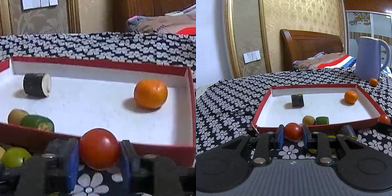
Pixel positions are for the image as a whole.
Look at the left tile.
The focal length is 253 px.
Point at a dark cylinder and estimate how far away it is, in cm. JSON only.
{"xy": [37, 84], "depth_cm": 36.3}
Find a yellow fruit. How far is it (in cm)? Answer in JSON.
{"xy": [18, 115], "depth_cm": 28.8}
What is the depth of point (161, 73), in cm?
38.3
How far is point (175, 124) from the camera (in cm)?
29.8
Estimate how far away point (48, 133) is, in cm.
24.0
